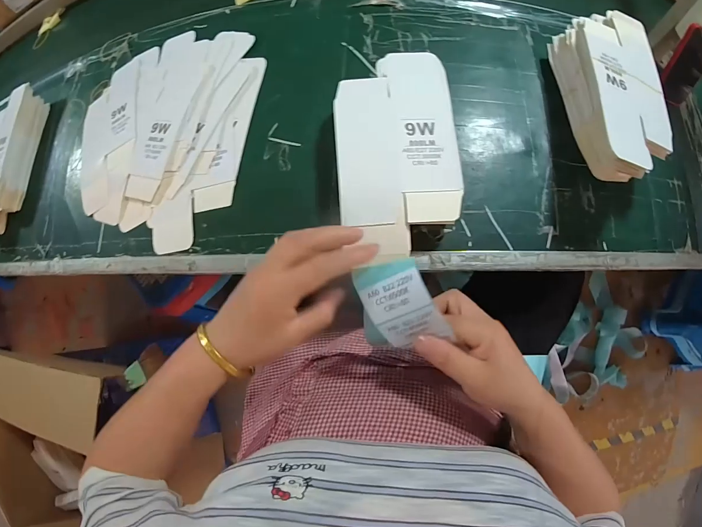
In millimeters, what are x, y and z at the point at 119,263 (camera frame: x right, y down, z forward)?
(-300, -1, 398)

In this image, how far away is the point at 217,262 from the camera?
396 mm

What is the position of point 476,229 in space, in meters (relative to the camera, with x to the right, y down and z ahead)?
(0.140, -0.038, 0.385)

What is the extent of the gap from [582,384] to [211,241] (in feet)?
4.076

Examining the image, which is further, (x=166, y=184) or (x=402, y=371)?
(x=166, y=184)

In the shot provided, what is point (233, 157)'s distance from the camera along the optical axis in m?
0.406

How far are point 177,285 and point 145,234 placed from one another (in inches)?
11.34

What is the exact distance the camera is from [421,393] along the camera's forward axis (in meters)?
0.328

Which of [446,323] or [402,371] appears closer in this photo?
[446,323]

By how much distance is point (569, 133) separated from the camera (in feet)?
1.275

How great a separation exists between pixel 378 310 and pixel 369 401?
108 millimetres

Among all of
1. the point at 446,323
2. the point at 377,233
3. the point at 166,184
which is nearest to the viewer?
the point at 446,323

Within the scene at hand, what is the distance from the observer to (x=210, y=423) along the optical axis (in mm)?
1038

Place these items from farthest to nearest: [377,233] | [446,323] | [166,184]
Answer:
1. [166,184]
2. [377,233]
3. [446,323]

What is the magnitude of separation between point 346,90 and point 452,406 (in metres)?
0.340

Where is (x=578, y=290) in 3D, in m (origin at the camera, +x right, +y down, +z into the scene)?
(0.370, 0.041, 0.502)

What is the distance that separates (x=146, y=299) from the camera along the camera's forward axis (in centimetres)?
65.6

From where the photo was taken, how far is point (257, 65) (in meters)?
0.422

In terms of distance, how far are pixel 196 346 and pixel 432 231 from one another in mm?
266

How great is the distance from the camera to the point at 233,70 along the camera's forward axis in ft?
1.371

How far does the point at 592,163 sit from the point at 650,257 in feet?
0.539

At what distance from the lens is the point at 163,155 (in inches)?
15.72
